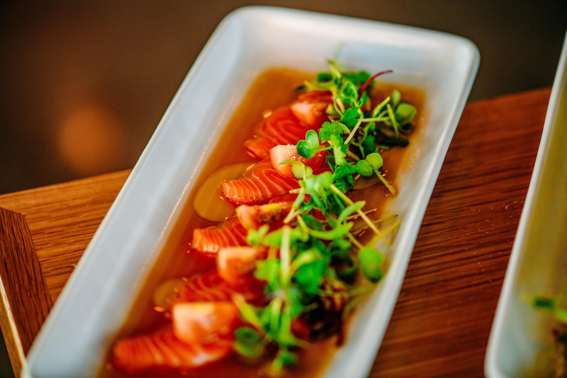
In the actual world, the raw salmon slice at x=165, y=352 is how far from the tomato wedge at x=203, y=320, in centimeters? 2.3 centimeters
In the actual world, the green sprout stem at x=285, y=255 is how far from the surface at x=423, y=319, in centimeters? 7.1 centimeters
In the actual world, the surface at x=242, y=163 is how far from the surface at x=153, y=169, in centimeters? 5.6 centimeters
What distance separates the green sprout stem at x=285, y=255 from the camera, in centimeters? 24.3 centimeters
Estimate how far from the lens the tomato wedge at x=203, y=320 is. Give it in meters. 0.243 meters
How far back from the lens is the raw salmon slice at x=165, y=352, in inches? 9.7 inches
